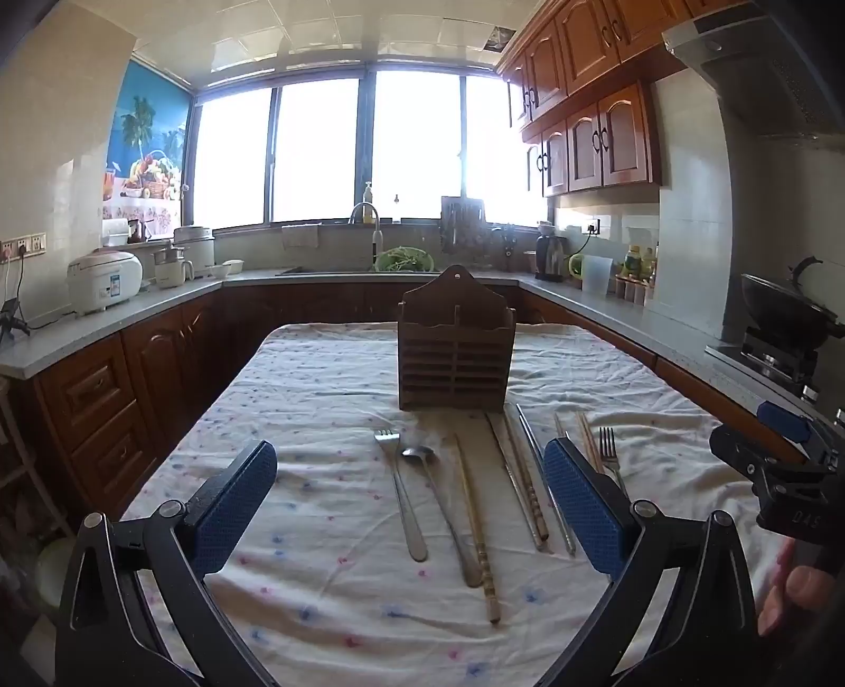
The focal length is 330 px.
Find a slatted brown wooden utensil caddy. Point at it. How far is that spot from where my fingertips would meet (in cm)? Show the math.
Where the fingertips would meet: at (405, 432), depth ≈ 13.1 cm
Slatted brown wooden utensil caddy: at (456, 327), depth ≈ 38.8 cm
Forward = object depth - fingertip depth = 38.8 - 13.1 = 25.7 cm
Right of the fingertips ≈ 6.0 cm
Down from the fingertips ≈ -5.7 cm
Total distance = sqrt(forward^2 + right^2 + down^2) = sqrt(25.7^2 + 6.0^2 + (-5.7)^2) = 27.0 cm
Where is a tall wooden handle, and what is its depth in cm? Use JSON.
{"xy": [494, 614], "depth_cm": 15.5}
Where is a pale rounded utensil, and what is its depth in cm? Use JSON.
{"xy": [470, 571], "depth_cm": 19.3}
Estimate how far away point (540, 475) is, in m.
0.294
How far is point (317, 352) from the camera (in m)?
0.624
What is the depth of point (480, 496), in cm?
27.2
